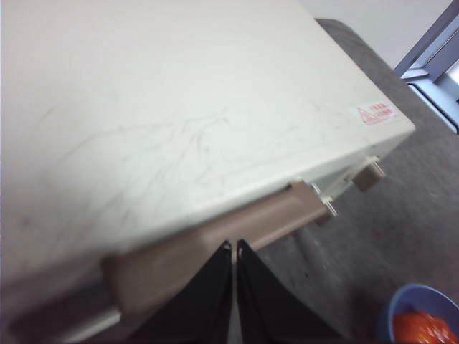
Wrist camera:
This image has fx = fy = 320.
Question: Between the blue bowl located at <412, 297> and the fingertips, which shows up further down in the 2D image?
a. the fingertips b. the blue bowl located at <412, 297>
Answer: b

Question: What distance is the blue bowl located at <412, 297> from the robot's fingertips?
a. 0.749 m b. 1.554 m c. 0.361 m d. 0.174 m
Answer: c

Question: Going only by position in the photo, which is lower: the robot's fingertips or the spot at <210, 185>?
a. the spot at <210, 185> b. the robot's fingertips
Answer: b

